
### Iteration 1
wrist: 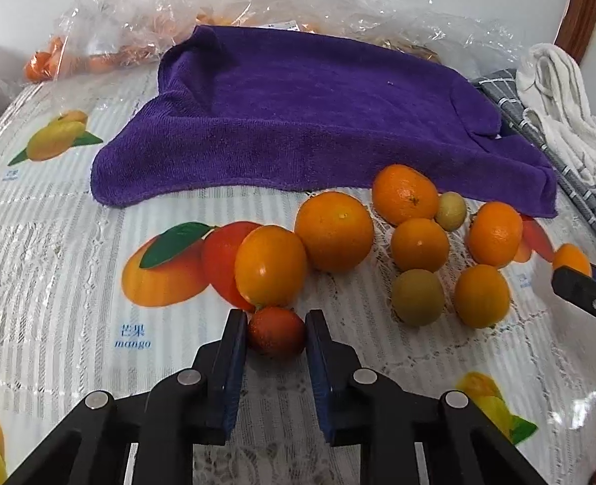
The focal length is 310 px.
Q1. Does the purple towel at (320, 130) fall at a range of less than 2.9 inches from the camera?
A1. No.


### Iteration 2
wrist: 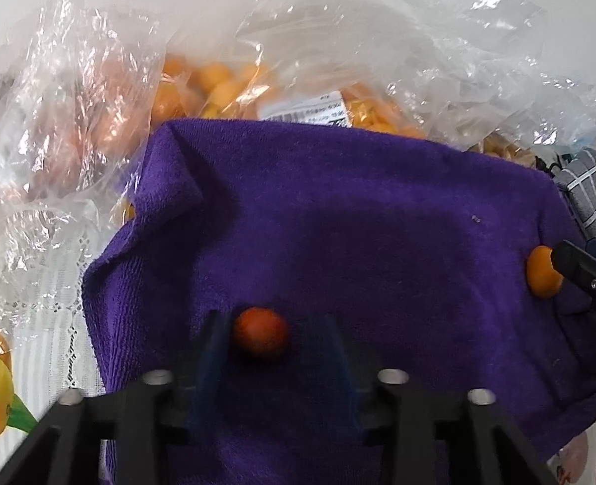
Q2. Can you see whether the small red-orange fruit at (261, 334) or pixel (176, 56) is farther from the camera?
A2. Pixel (176, 56).


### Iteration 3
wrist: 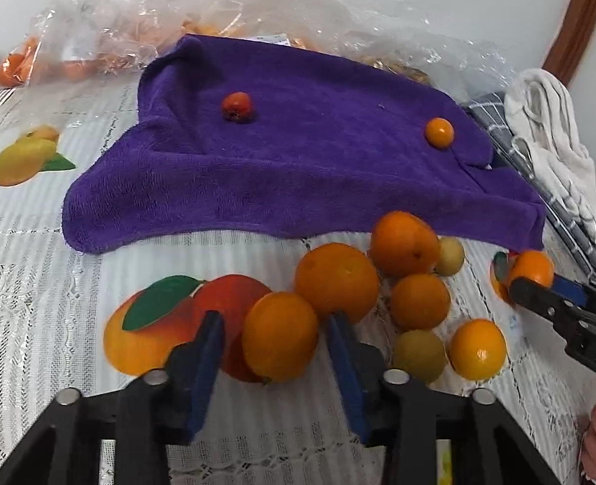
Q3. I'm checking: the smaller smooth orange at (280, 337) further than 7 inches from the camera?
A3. No.

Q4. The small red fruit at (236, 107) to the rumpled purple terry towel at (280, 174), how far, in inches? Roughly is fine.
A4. 4 inches.

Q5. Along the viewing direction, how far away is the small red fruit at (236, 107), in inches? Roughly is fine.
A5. 8 inches.


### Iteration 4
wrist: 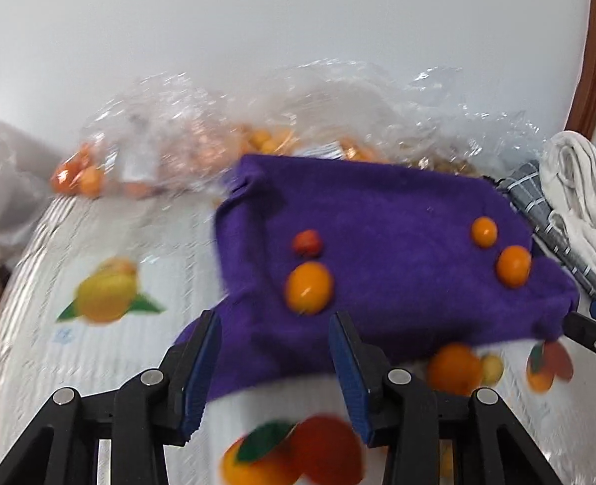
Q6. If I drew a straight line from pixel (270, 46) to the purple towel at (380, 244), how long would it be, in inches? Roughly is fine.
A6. 11 inches.

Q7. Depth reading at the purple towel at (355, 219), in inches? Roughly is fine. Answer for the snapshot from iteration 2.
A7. 7 inches.

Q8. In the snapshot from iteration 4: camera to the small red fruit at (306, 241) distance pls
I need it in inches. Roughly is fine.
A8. 10 inches.

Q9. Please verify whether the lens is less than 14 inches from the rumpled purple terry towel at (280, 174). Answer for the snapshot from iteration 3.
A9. Yes.

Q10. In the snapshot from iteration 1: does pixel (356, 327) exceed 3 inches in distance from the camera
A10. Yes.

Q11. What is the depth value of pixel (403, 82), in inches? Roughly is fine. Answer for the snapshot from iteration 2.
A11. 8 inches.

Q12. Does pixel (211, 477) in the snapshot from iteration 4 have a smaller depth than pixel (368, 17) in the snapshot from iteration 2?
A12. Yes.

